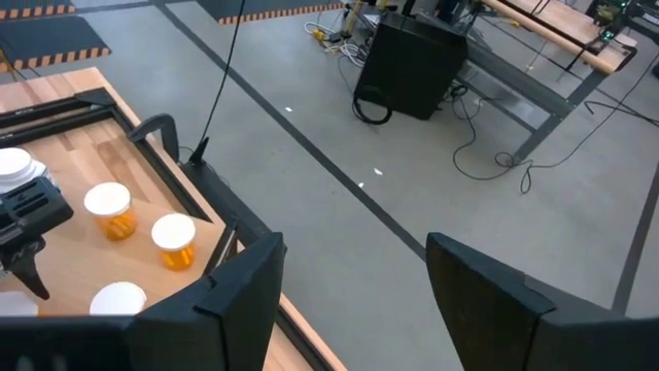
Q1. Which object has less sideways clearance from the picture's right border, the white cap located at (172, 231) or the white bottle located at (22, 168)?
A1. the white cap

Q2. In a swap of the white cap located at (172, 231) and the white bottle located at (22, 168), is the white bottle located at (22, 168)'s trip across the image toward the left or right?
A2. right

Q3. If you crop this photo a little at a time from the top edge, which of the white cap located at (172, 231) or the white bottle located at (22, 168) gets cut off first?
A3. the white bottle

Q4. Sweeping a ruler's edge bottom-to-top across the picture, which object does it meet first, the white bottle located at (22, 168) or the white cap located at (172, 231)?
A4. the white cap

